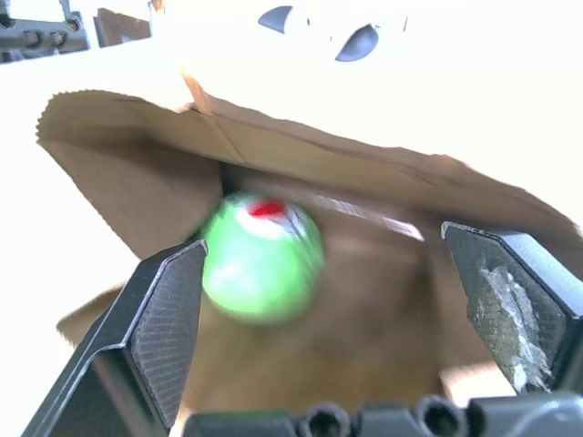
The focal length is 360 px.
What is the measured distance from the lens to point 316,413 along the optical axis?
0.065 metres

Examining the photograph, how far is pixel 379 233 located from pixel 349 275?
2.9 cm

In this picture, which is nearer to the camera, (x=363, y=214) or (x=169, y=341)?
(x=169, y=341)

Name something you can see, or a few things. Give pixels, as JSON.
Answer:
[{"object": "green plush toy", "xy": [262, 257]}]

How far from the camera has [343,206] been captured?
0.675 feet

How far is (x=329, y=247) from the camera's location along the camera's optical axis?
20.9 centimetres

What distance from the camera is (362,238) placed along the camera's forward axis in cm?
20.4

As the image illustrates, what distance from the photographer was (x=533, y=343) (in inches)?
2.79

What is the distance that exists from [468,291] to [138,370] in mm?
81

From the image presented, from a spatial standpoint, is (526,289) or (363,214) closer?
(526,289)

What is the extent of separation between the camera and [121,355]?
0.061 m

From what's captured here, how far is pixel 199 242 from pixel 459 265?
0.244 ft

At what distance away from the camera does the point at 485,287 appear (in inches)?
3.39

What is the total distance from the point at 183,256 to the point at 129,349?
0.033 m

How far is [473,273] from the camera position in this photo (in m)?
0.093

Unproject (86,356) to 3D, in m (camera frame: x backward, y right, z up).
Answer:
(-0.061, -0.034, -0.024)

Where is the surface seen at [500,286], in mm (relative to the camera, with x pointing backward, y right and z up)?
(-80, 48, -15)

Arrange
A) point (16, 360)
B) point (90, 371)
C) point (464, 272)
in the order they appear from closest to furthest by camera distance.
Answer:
1. point (90, 371)
2. point (464, 272)
3. point (16, 360)
